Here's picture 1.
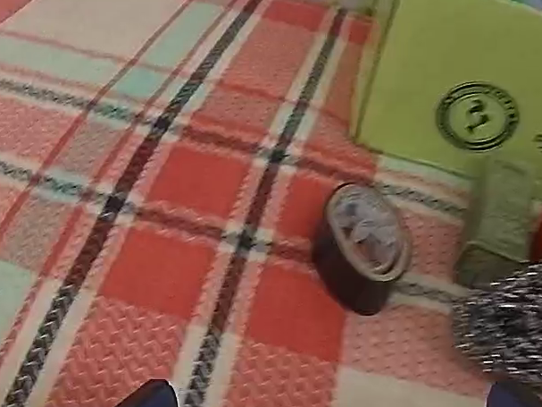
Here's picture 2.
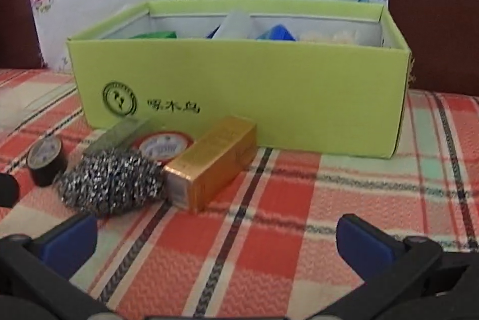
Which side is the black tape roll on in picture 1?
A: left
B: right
B: right
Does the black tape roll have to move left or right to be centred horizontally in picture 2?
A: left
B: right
B: right
